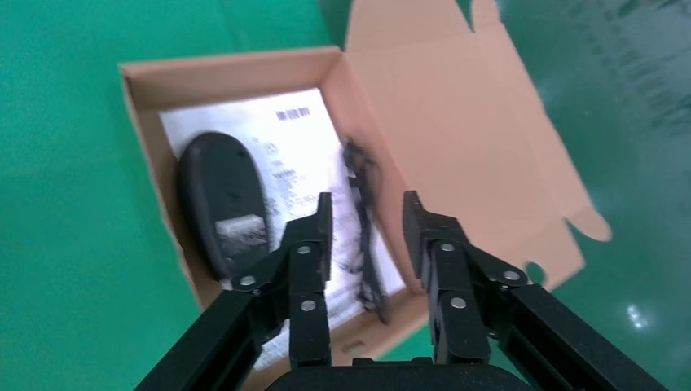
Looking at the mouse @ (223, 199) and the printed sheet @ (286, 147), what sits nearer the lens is the mouse.
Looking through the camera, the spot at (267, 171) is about thirty-one centimetres away.
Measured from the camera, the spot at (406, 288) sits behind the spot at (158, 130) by five centimetres.
